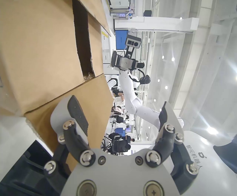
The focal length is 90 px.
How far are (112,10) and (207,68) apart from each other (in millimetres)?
5490

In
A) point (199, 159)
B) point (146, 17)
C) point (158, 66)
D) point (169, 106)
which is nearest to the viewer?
point (169, 106)

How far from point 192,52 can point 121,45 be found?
4.280 meters

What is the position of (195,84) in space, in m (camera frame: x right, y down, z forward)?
(3.984, -0.697, 4.567)

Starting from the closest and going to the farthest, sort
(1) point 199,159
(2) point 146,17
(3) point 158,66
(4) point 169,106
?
(4) point 169,106 < (1) point 199,159 < (2) point 146,17 < (3) point 158,66

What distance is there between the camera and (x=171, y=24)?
4.365 metres

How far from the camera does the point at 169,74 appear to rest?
574.1 cm

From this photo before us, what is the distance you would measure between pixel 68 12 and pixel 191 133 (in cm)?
54.3

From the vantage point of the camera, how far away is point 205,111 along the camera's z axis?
13.596 ft

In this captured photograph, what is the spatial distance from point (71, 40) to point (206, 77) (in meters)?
5.646

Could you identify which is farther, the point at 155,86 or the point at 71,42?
the point at 155,86

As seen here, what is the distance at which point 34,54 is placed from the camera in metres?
0.076

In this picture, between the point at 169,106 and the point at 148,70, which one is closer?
the point at 169,106

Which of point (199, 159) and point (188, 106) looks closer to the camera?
point (199, 159)

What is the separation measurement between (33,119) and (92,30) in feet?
0.764

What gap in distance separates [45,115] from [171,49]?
679.8cm

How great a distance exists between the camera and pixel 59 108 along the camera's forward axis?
8.7cm

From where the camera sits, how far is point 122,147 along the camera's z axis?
11.210 ft

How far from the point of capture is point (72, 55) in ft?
0.435

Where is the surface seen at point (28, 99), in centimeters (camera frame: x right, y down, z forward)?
(-8.1, 0.2, 7.3)

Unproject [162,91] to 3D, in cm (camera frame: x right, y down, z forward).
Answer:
(304.7, -45.7, 650.4)

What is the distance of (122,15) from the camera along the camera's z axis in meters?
4.725

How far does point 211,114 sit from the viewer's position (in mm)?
3810
